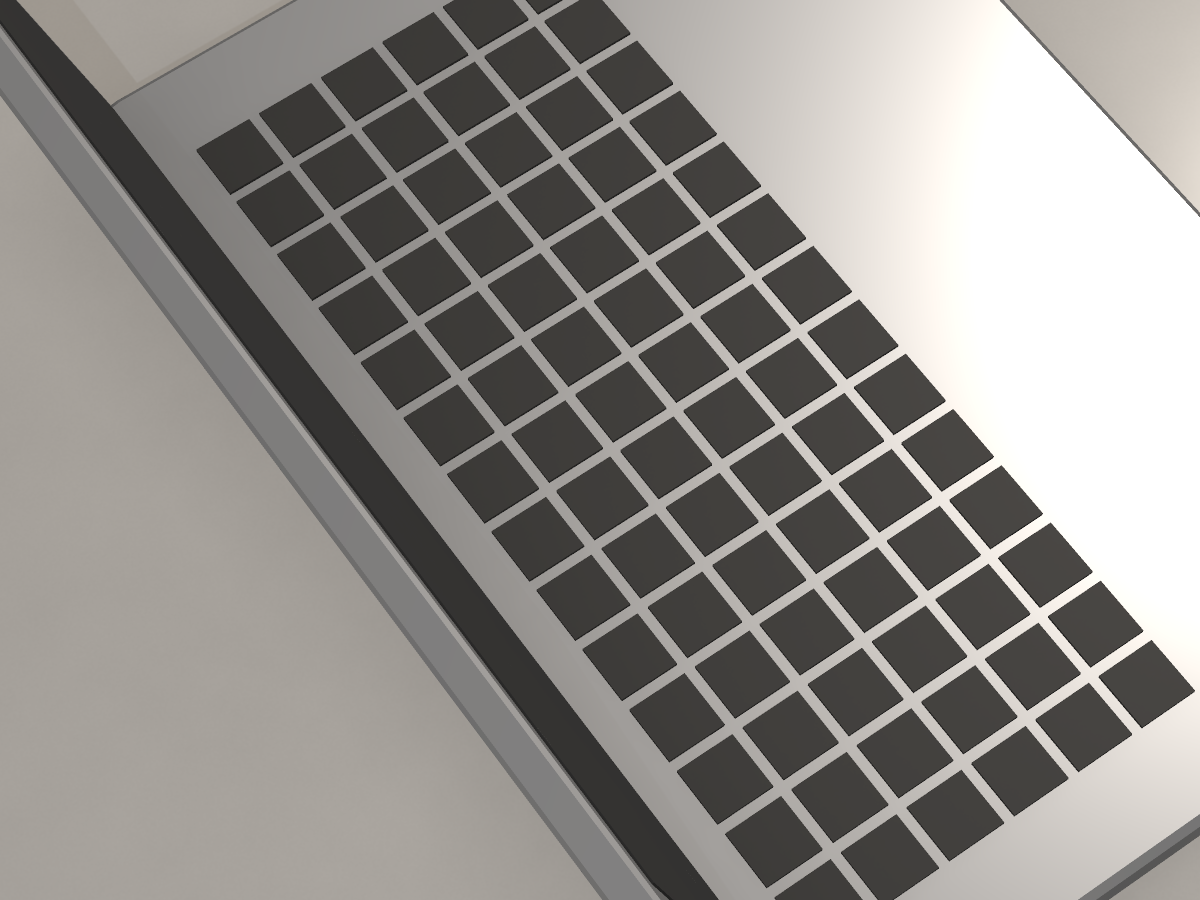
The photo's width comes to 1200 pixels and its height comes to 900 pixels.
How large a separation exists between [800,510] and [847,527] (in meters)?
0.012

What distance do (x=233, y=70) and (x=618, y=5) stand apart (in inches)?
4.00

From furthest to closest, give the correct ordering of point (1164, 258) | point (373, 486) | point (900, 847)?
point (1164, 258)
point (900, 847)
point (373, 486)

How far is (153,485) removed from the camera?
85.2 centimetres

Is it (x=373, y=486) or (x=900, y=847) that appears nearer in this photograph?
(x=373, y=486)

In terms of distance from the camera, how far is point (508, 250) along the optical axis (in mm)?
868

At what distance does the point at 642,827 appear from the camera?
2.305 feet

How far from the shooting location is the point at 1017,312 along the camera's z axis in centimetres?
86.0

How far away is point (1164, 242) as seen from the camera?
2.852 feet

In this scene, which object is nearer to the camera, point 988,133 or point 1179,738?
point 1179,738

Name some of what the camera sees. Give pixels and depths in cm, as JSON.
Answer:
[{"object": "laptop", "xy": [713, 410], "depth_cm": 84.7}]

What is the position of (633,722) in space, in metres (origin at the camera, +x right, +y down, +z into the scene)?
(0.008, 0.064, 0.810)

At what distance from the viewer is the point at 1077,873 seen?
2.598ft

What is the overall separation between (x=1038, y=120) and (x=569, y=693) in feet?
0.654

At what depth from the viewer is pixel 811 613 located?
2.694 feet

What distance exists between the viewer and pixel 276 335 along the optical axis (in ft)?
2.610

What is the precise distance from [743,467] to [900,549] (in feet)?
0.142

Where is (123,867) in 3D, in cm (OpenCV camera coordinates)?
(-11.1, 9.7, 80.6)
